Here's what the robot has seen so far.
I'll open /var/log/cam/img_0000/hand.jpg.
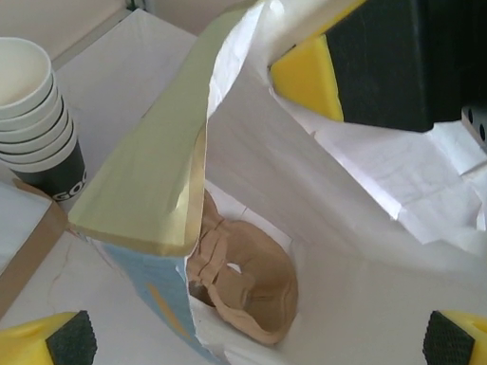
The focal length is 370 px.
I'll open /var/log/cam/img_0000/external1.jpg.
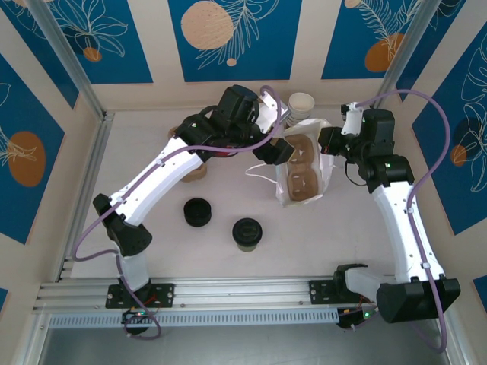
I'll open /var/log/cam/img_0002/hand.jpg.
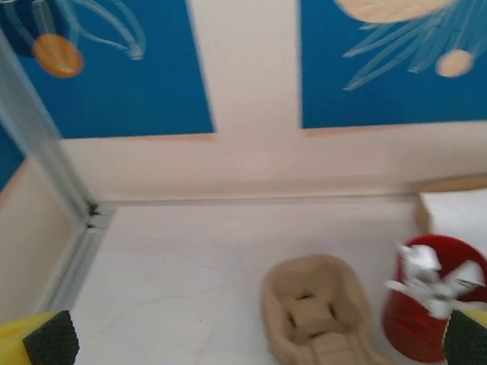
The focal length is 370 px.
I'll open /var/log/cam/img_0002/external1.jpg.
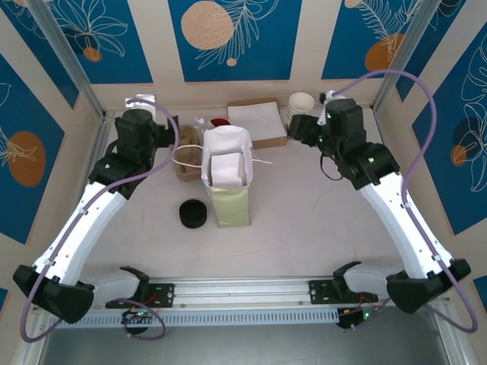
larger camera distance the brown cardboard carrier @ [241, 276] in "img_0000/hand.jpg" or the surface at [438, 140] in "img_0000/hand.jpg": the brown cardboard carrier @ [241, 276] in "img_0000/hand.jpg"
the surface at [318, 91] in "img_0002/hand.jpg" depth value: 49.6 centimeters
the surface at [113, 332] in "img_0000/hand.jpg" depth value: 40.2 centimeters
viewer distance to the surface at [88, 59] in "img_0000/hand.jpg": 61.1 centimeters
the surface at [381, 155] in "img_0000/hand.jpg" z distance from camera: 18.4 centimeters
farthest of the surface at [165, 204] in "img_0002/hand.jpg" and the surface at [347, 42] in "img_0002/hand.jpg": the surface at [165, 204] in "img_0002/hand.jpg"
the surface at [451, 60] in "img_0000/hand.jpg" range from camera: 13.1 centimeters
